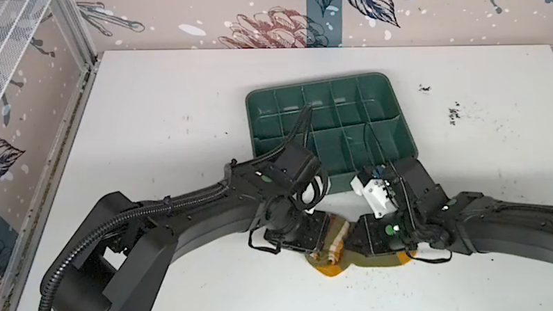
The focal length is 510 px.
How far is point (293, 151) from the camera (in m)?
0.747
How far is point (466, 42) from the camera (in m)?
1.255
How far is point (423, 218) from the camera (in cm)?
72.6
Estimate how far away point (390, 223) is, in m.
0.794
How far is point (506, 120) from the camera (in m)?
1.102
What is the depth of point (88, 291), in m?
0.471
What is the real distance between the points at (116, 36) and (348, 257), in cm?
76.5
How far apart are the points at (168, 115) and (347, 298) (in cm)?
53.6
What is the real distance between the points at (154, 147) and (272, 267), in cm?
36.8
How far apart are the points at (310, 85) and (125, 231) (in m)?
0.597
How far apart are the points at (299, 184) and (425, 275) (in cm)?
31.6
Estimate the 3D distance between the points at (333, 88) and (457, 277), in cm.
43.1
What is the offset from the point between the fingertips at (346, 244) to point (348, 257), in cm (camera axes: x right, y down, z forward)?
0.3, 1.7, -1.6
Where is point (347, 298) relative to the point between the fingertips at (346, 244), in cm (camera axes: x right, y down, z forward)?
0.0, 8.3, -3.0
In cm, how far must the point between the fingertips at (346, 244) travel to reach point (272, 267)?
13.6
